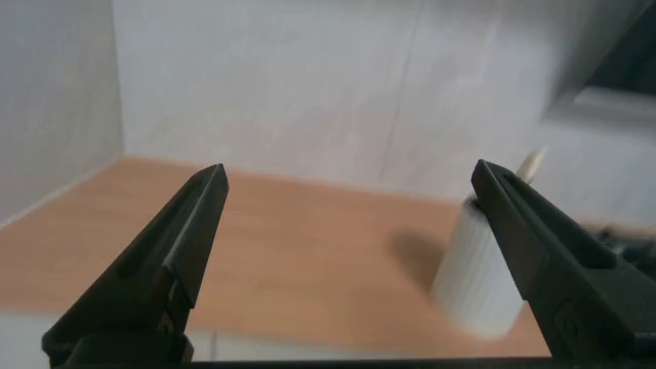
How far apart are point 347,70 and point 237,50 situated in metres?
0.293

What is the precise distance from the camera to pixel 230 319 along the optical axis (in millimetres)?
479

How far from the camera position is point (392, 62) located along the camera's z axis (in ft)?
2.897

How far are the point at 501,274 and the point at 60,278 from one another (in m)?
0.661

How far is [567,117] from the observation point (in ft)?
3.169

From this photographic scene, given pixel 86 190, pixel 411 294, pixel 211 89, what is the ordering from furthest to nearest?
1. pixel 211 89
2. pixel 86 190
3. pixel 411 294

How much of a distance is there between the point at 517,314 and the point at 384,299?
214 millimetres

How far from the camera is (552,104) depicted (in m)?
0.946

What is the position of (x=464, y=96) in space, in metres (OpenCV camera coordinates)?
(0.387, -0.255, 0.929)

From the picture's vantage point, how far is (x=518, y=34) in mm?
858

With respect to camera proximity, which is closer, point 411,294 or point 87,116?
point 411,294

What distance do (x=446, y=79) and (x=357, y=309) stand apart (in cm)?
67.4

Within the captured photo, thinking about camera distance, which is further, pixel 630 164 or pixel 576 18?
pixel 630 164

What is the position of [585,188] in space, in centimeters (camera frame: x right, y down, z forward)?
(85.1, 0.0, 108.2)

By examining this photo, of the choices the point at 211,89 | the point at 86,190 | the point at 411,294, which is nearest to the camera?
the point at 411,294

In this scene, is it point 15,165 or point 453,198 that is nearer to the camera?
point 15,165

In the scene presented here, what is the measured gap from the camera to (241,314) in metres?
0.489

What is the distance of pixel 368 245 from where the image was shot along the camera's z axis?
713 millimetres

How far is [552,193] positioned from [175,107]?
1195 millimetres

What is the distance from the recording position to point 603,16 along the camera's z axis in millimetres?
846

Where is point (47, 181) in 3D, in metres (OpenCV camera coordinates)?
(-0.581, -0.013, 0.692)

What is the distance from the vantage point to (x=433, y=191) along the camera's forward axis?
1.066 m

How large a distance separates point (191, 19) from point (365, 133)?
0.542 metres
